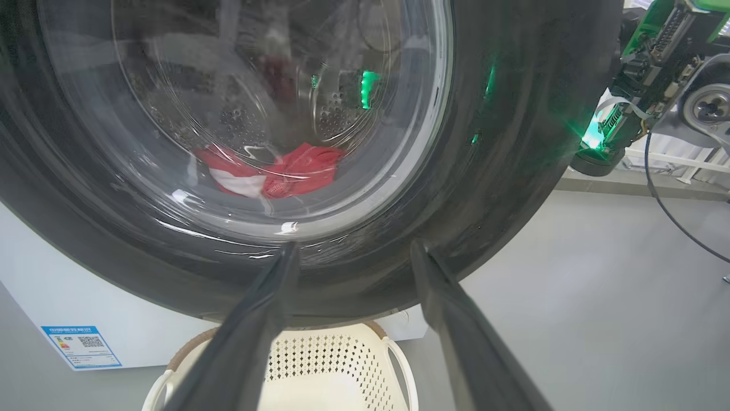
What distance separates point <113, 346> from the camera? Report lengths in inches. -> 15.3 inches
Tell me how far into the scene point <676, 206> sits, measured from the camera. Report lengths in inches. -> 60.9 inches
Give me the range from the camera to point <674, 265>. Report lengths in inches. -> 40.0 inches
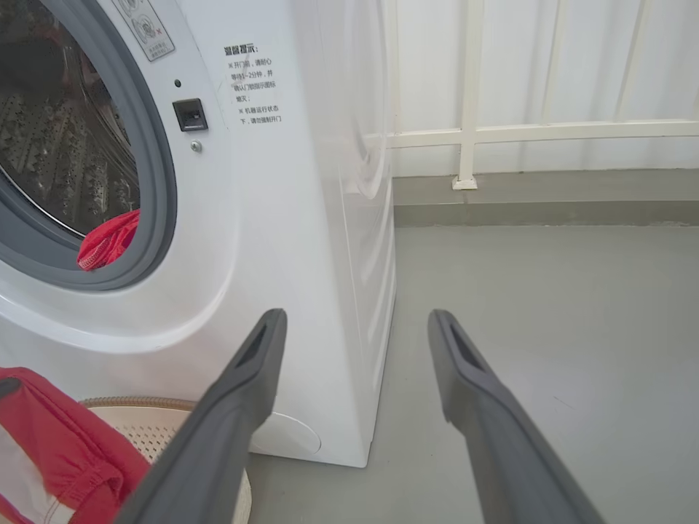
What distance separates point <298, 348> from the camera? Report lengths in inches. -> 14.0 inches
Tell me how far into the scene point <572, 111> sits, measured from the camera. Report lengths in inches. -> 42.1 inches
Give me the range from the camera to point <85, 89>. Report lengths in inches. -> 26.1 inches
